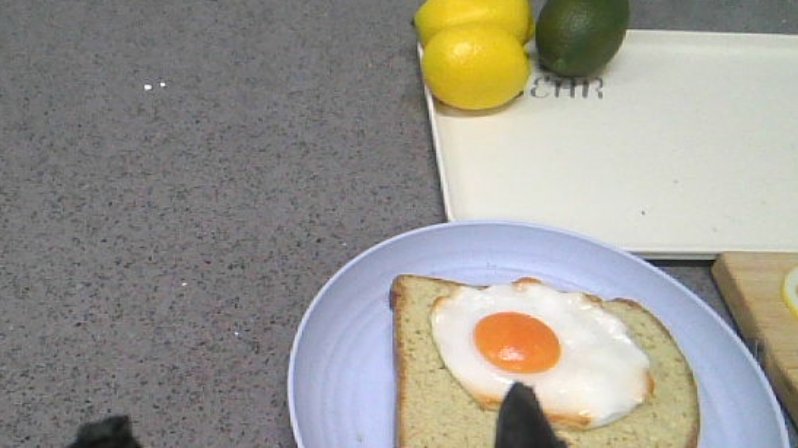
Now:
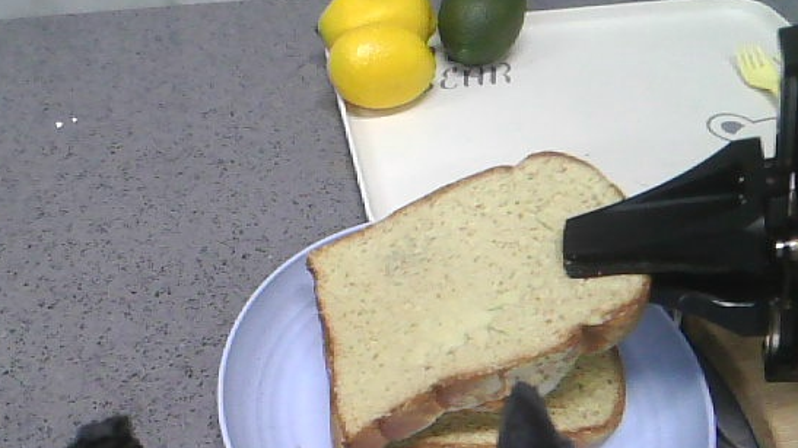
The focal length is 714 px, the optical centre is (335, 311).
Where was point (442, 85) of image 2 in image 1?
[532, 93]
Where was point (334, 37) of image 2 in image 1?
[431, 33]
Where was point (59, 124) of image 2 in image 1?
[147, 87]
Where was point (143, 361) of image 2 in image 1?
[212, 331]
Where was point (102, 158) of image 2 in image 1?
[187, 126]
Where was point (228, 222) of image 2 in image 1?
[306, 204]
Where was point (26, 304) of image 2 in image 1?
[104, 259]
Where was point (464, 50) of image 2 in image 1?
[560, 60]
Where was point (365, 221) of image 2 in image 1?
[443, 220]
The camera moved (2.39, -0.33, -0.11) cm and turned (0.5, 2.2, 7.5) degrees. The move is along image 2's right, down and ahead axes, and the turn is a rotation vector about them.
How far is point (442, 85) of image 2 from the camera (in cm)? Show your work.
Same point in image 1: (532, 93)
Lens distortion: small
Corrected for the turn = (532, 93) rotated by (-0.5, -2.2, -7.5) degrees = (473, 80)
Disparity in x = 473 - 442 = 31 px
Pixels from centre = 473 - 335 = 138 px
Depth = (focal length * move right - pixels from centre * move ahead) / disparity = (714 * 2.39 - 138 * (-0.11)) / 31 = (1706.46 - (-15.18)) / 31 = 1721.64 / 31 = 55.5 cm
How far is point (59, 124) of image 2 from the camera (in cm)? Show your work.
Same point in image 1: (147, 87)
Lens distortion: small
Corrected for the turn = (147, 87) rotated by (-0.5, -2.2, -7.5) degrees = (90, 120)
Disparity in x = 90 - 59 = 31 px
Pixels from centre = 90 - 335 = -245 px
Depth = (focal length * move right - pixels from centre * move ahead) / disparity = (714 * 2.39 - (-245) * (-0.11)) / 31 = (1706.46 - 26.95) / 31 = 1679.51 / 31 = 54.2 cm
